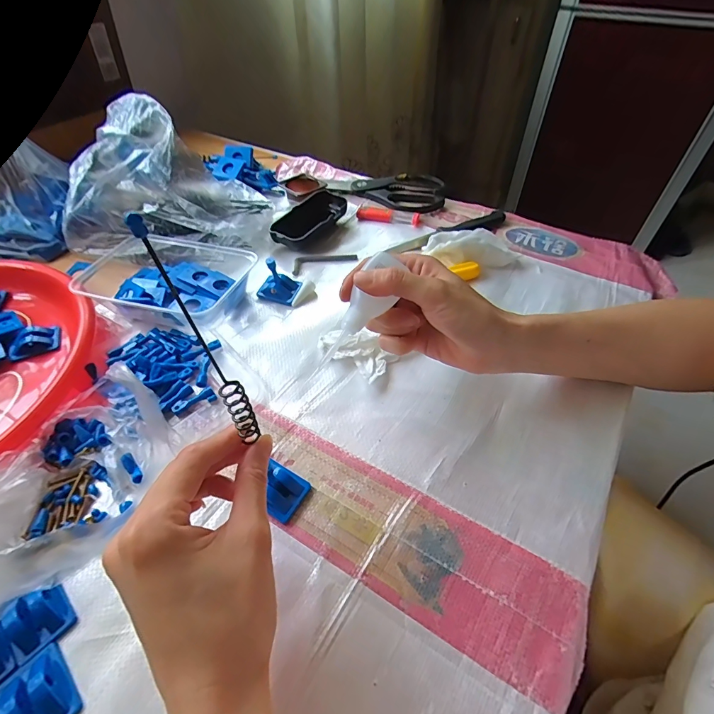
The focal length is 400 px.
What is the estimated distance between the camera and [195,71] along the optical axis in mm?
1003

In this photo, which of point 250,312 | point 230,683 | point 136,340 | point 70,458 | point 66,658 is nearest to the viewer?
point 230,683

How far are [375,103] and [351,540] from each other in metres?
1.35

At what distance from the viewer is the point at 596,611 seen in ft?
1.16

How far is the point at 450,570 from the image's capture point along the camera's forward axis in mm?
262

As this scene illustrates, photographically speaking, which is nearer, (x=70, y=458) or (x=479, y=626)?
(x=479, y=626)

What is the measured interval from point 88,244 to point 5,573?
0.38 metres

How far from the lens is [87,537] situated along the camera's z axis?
0.28 metres

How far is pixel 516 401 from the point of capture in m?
0.35

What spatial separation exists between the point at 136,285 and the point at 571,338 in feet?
1.42

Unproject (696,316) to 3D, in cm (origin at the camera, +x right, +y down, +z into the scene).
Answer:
(28.5, -3.4, 33.2)

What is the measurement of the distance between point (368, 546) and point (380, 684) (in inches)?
2.92

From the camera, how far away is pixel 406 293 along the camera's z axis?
0.28 meters

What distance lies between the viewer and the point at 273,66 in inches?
39.50

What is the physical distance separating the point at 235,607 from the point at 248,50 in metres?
1.19

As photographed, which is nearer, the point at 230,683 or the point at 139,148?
the point at 230,683

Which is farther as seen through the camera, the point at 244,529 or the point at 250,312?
the point at 250,312

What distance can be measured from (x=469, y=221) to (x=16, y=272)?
53.6 cm

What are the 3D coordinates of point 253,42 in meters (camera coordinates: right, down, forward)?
(-0.249, -0.759, 0.956)

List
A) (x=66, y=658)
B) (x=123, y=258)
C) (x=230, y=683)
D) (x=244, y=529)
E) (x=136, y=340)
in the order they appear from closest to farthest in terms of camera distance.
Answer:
(x=230, y=683) < (x=244, y=529) < (x=66, y=658) < (x=136, y=340) < (x=123, y=258)

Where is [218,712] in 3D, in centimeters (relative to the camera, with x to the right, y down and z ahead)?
(-5.6, 14.4, 16.0)

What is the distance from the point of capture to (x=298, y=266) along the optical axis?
47.1 centimetres

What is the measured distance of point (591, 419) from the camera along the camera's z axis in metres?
0.33
